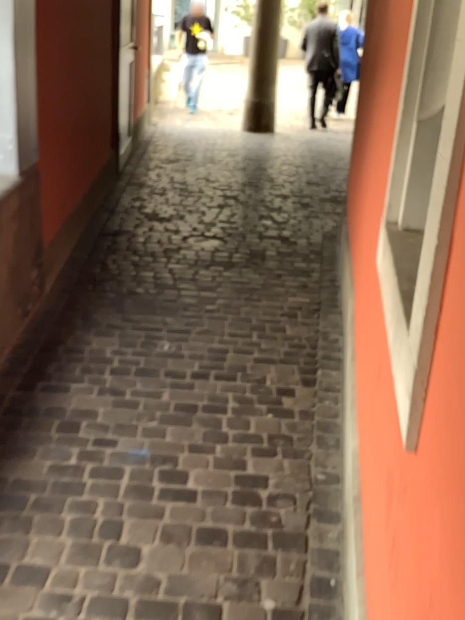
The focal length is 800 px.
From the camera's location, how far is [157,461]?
252cm

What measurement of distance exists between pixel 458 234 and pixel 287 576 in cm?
132

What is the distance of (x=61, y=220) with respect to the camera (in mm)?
4309

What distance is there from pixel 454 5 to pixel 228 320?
2.39 metres

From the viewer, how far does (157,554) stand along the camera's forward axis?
6.84ft

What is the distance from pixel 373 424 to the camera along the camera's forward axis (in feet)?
6.15

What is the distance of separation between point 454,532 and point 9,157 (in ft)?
9.58

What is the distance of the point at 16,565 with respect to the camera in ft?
6.58

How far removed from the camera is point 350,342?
7.75 ft

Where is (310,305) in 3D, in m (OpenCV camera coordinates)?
(0.39, -0.02, 3.99)

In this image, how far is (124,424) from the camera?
2.73 meters

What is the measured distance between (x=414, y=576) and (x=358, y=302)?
1.40 metres

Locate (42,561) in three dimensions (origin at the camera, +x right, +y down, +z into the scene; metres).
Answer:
(-0.48, 0.63, 2.03)

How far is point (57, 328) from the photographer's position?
3.51 metres

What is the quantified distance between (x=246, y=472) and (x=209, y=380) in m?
0.67

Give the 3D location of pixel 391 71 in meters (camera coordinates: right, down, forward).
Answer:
(0.56, -0.84, 2.79)

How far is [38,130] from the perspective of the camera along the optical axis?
11.4ft
